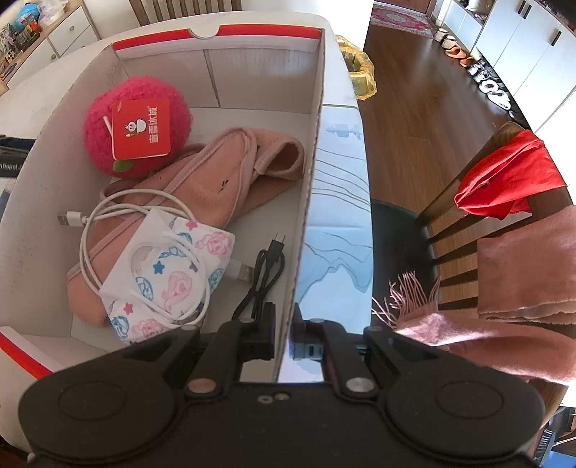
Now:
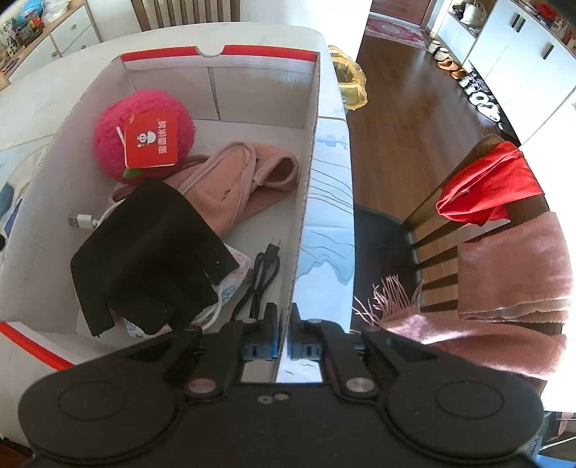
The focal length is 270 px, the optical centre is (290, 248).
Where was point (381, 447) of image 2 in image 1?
on the gripper
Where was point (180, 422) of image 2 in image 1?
on the gripper
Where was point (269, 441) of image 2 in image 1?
on the gripper
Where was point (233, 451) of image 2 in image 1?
on the gripper
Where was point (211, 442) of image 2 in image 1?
on the gripper
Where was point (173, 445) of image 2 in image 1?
on the gripper
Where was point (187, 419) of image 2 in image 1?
on the gripper
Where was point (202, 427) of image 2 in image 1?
on the gripper
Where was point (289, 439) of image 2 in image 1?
on the gripper
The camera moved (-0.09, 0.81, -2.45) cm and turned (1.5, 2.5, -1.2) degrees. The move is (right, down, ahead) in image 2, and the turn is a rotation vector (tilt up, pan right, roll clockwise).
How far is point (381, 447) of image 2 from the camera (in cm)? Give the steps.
Same point in image 1: it moves with the camera, so can't triangulate
Estimated depth ≈ 3.9 cm
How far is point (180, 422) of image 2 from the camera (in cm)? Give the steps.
Same point in image 1: it moves with the camera, so can't triangulate
Estimated depth ≈ 4.4 cm
